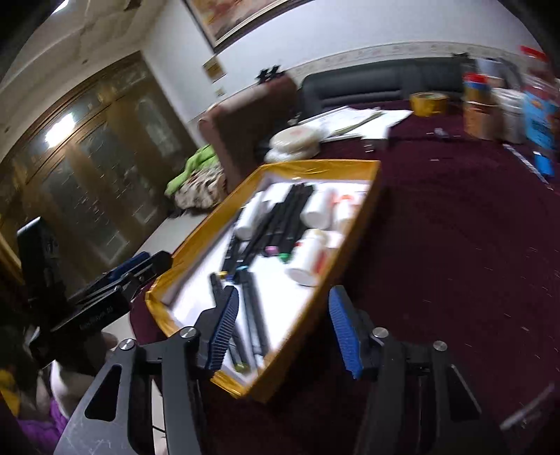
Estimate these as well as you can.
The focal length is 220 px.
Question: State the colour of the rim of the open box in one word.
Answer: Yellow

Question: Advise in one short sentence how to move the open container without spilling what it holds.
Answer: Grip it firmly by opposite sides and keep it level as you lift.

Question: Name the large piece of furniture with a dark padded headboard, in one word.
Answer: Bed

Question: Find the distance between the spot at column 239, row 354 and the camera. I need it in inches.
Answer: 7.3

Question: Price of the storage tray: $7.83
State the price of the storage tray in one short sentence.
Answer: The storage tray costs $7.83.

